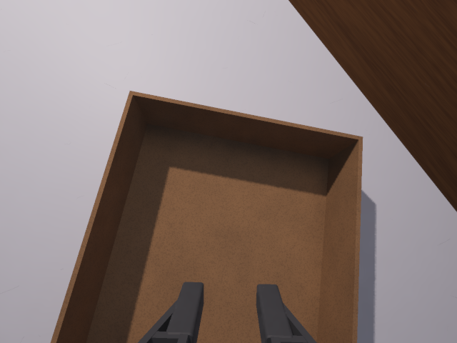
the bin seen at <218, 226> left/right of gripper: Left.
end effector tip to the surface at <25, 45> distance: 38.1cm.
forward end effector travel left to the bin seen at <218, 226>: 14.6cm.
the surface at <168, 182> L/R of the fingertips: Left.
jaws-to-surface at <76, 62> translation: Left 19.3cm, up 17.3cm and forward 20.4cm.
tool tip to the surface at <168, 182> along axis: 15.8cm.
